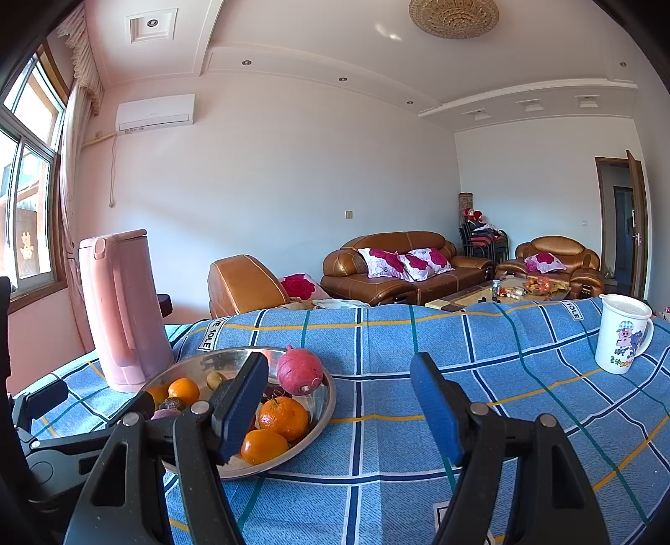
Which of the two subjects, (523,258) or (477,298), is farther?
(523,258)

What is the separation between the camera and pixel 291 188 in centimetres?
247.5

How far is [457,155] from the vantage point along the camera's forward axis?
3922 mm

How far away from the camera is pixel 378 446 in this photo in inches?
7.82

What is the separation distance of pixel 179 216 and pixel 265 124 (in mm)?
1273

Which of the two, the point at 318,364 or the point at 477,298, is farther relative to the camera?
the point at 477,298

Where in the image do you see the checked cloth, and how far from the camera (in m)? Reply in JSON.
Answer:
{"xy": [482, 377], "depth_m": 0.280}

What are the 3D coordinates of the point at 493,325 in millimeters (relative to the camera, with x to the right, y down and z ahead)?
(225, 53, 322)

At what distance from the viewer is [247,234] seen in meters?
2.31

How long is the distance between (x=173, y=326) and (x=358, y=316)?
408mm

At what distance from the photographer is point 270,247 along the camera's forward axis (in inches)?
96.61

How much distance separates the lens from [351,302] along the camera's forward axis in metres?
1.68

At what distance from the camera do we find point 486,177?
356.7 cm

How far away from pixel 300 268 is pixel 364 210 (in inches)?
42.25

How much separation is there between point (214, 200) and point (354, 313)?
2.24 meters

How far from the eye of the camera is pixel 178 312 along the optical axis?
205.5 cm

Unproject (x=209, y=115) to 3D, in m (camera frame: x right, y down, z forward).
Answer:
(-1.258, -1.684, 1.857)

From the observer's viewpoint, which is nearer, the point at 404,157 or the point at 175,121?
the point at 175,121
